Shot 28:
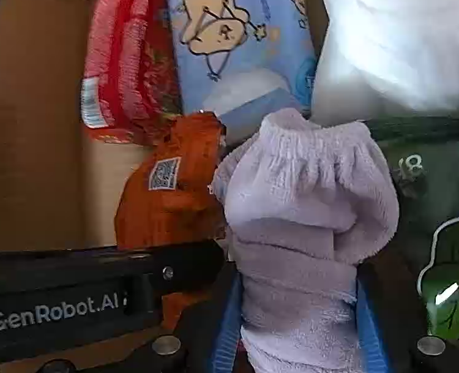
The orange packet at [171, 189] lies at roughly 15.4 centimetres from the camera.
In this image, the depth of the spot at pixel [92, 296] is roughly 9.0 centimetres.
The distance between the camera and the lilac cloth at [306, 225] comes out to 11.0 centimetres.
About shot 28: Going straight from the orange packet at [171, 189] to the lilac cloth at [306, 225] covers 6.4 centimetres.
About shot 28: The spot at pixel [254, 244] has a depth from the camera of 11.4 centimetres.
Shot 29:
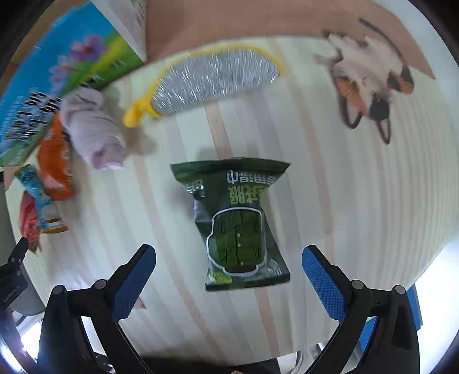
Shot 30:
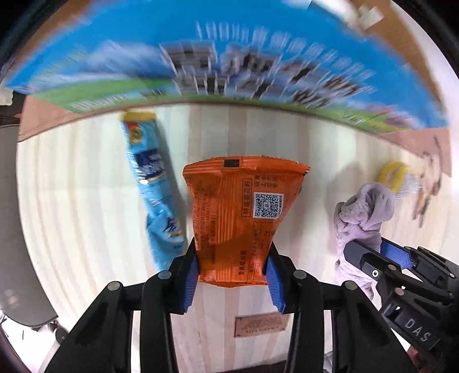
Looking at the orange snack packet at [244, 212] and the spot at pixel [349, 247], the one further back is the spot at pixel [349, 247].
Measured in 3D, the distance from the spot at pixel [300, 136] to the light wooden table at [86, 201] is 22.4 centimetres.
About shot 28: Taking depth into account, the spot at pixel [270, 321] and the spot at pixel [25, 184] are 19.6 centimetres apart.
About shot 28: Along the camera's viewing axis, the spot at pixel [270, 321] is 10.9 centimetres out.
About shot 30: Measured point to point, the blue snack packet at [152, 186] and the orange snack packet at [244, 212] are 7.8 centimetres apart.
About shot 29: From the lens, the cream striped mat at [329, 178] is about 15.9 centimetres away.
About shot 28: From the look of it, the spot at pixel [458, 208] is 10.9 centimetres from the camera.
